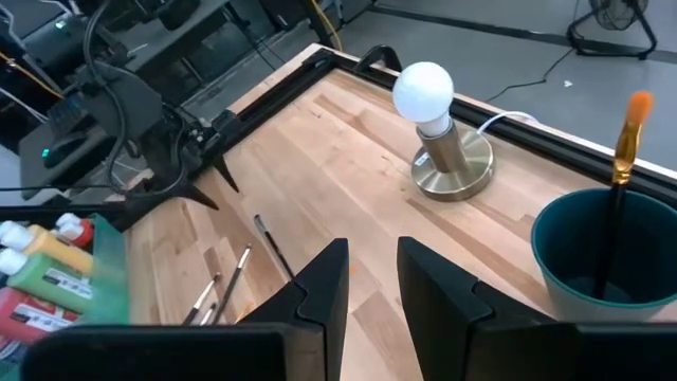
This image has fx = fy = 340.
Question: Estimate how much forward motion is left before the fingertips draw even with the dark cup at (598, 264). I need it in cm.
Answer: 10.9 cm more.

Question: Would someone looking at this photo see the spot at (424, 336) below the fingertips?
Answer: Yes.

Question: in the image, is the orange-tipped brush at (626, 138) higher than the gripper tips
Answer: Yes.

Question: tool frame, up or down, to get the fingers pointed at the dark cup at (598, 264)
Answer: Shift down.

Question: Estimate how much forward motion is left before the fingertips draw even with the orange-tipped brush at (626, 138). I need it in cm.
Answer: 10.4 cm more.

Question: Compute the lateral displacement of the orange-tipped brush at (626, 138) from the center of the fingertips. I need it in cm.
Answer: I'd say 15.6 cm to the right.

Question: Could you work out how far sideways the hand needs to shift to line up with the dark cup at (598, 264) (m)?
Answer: 0.166 m to the right, roughly.

